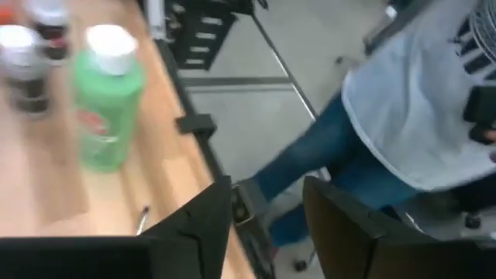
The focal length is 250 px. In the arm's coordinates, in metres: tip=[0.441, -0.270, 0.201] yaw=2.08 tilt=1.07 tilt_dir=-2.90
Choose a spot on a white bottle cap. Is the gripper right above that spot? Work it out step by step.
White bottle cap: at (112, 43)
Where the gripper would land: (172, 272)
Gap right in the image: about -0.095 m
Gap up in the image: about 0.101 m
Image right, in the arm's axes = (cos(yaw), sin(yaw)) = (cos(2.08), sin(2.08)) = (-0.487, 0.873)
Image up, in the arm's axes = (-sin(yaw), cos(yaw)) = (-0.873, -0.487)
Move = gap right * image right + gap up * image up = -0.095 * (-0.487, 0.873) + 0.101 * (-0.873, -0.487) = (-0.042, -0.132) m
Goal = tip + move = (0.441, -0.270) + (-0.042, -0.132) = (0.399, -0.402) m
Distance to move = sqrt((-0.042)^2 + (-0.132)^2) = 0.139 m
Lined up (within 0.02 m)? 0.139 >= 0.02, so no
